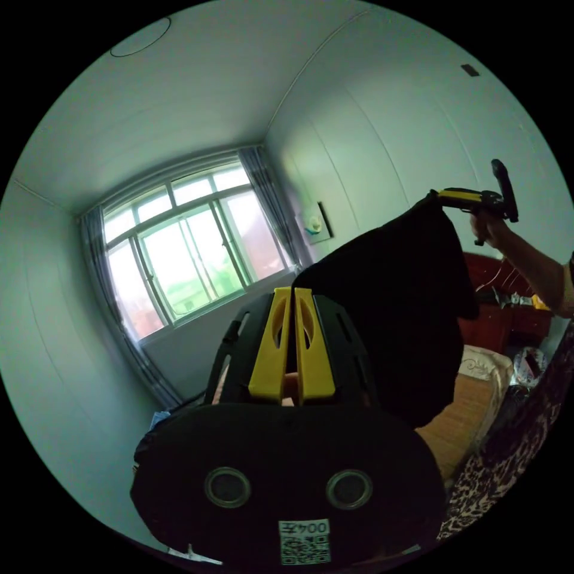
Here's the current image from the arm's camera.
(1) Estimate depth: the spot at pixel (x=235, y=290).
Solution: ~232 cm
(2) Can you measure the spot at pixel (x=177, y=236) to the spot at pixel (x=197, y=255)?
Solution: ~38 cm
(3) In this picture, how far from the camera is the spot at pixel (x=298, y=256)?
Solution: ~251 cm
